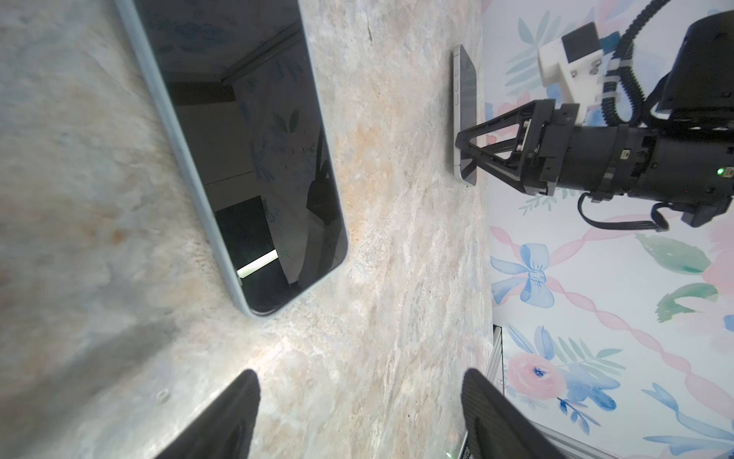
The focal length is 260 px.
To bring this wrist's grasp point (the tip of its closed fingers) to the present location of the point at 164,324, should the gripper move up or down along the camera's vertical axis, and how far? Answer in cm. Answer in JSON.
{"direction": "up", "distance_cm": 1.9}

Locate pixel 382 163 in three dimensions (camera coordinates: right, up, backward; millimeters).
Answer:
(18, 54, -207)

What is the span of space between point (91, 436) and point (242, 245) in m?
0.075

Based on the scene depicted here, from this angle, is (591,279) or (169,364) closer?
(169,364)

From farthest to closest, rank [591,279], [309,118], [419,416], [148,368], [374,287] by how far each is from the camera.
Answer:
[591,279] > [419,416] > [374,287] > [309,118] > [148,368]

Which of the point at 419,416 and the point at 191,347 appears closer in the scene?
the point at 191,347

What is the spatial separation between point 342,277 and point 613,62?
298 millimetres

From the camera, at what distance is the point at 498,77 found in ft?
1.495

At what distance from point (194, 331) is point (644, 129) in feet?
1.155

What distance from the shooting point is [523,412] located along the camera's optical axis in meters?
0.706

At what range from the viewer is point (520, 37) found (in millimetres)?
419

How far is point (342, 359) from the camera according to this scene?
18.3 cm

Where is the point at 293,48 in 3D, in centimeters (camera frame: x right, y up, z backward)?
(-3.3, 8.6, -12.6)

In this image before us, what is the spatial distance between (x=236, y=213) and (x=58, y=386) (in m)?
0.073

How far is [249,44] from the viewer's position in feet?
0.365

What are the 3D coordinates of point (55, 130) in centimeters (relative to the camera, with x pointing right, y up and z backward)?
(-9.1, 2.9, -7.6)

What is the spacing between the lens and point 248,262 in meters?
0.115

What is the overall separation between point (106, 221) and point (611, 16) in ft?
1.915

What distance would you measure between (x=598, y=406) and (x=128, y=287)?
0.850 metres

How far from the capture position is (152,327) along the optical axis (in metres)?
0.097

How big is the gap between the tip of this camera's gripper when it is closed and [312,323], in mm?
71

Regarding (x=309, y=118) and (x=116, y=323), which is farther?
(x=309, y=118)

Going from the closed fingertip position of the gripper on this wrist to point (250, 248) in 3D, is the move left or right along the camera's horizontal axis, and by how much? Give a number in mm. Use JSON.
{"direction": "left", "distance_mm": 49}

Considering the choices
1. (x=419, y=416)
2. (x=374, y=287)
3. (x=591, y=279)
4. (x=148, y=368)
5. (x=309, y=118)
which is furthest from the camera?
(x=591, y=279)

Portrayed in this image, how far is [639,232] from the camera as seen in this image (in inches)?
16.50

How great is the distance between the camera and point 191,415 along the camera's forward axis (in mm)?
109

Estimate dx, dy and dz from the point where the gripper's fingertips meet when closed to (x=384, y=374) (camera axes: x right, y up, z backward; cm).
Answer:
(2.2, -6.4, -13.4)
